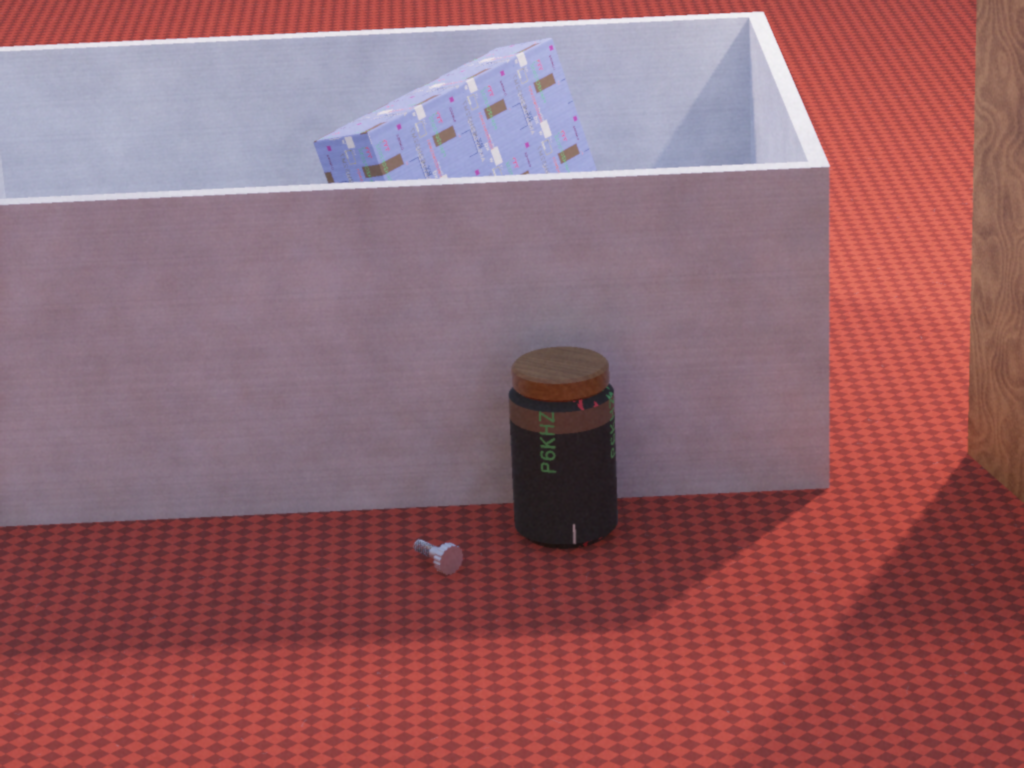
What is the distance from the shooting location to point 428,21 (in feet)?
9.86

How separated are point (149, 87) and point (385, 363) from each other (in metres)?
0.44

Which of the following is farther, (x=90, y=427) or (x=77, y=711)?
(x=90, y=427)

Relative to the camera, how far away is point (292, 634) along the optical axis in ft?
5.34

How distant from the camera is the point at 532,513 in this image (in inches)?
67.54

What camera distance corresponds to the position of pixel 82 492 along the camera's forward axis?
178.4cm

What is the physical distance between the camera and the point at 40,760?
4.915ft

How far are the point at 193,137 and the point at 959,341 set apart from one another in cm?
60.2

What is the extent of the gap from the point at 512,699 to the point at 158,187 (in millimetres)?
716

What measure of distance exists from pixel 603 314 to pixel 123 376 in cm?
31.0

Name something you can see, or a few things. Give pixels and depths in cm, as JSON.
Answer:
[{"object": "jar", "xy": [563, 447], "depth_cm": 169.1}]

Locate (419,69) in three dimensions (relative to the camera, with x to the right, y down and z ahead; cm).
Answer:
(-7.0, -23.9, 208.3)

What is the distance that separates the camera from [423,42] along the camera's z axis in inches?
81.71

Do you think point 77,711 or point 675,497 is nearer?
point 77,711

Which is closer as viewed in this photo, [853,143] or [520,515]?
[520,515]

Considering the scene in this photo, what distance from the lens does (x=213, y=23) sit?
3.04 meters

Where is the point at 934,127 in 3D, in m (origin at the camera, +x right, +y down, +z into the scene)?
(0.393, -0.239, 2.547)

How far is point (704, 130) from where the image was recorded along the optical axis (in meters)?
2.10
